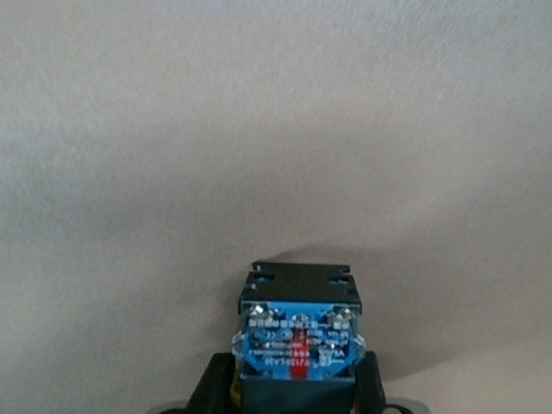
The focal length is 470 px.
Input: Tell me the distance between the camera and pixel <7, 169>. [inches]
Output: It's 6.0 inches away.
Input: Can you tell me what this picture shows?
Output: A small black-and-blue electrical component with a red mark and white printing sits between dark gripper fingers against a plain greyish surface.
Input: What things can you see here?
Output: A black-and-blue electrical part, dark gripper fingers and a plain pale surface
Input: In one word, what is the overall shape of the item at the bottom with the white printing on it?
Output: Boxy
